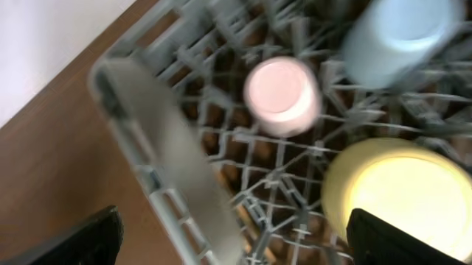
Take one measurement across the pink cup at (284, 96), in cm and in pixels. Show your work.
Real span ≈ 6.1 cm
Opposite edges: (252, 112), (315, 81)
Apparent span = √((315 − 252)² + (112 − 81)²) = 70 px
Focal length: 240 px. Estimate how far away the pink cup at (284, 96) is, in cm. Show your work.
Distance = focal length × real span / apparent span = 240 × 6.1 / 70 = 20.9 cm
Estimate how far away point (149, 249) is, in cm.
35.7
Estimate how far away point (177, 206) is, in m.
0.260
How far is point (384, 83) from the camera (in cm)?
24.4
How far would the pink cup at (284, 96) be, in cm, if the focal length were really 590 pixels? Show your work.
Distance = focal length × real span / apparent span = 590 × 6.1 / 70 = 51.4 cm
